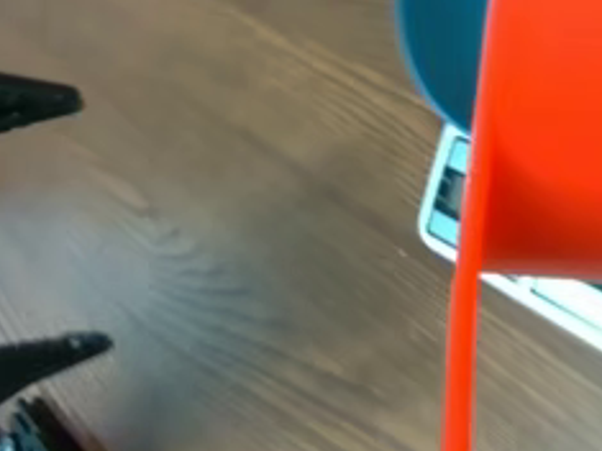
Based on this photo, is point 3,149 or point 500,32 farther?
point 3,149

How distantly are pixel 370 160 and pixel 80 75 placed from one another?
0.37 metres

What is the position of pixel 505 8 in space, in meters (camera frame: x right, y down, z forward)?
(0.024, -0.025, 0.094)

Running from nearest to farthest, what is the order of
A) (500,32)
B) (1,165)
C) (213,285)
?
(500,32) < (213,285) < (1,165)

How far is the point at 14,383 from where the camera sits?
309 millimetres

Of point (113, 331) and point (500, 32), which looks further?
point (113, 331)

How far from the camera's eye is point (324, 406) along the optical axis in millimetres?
507

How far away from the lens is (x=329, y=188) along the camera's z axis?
1.725ft

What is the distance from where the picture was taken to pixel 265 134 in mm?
578

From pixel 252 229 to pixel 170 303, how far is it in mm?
102

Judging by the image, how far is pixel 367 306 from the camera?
49.1 cm

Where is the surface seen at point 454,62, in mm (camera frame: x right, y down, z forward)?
(66, -70, 351)

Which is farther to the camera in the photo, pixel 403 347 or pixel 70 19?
pixel 70 19

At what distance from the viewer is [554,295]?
1.245 feet

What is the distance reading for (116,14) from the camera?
743 mm

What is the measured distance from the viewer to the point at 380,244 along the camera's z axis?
48.7 cm

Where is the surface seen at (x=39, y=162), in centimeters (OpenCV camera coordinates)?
(-22.9, -5.7, 81.3)

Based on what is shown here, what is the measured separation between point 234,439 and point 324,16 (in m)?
0.28

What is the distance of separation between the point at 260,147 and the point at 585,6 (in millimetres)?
491

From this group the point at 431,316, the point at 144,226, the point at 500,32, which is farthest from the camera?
the point at 144,226

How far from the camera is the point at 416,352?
0.46 metres

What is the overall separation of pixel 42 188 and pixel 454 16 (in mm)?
532

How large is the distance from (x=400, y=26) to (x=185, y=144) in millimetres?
319
